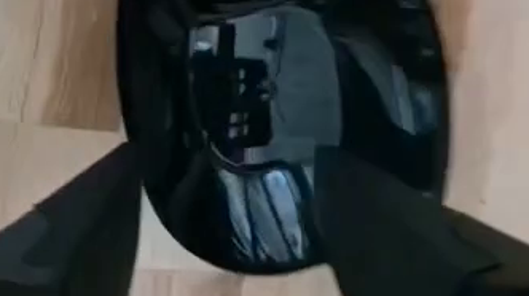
**Question:** For the TCP to reach the glossy wavy-edged plate at pixel x=282, y=91, what translation is needed in the TCP frame? In cm, please.
**Answer:** 1.4 centimetres right, 0.6 centimetres up, 3.2 centimetres forward

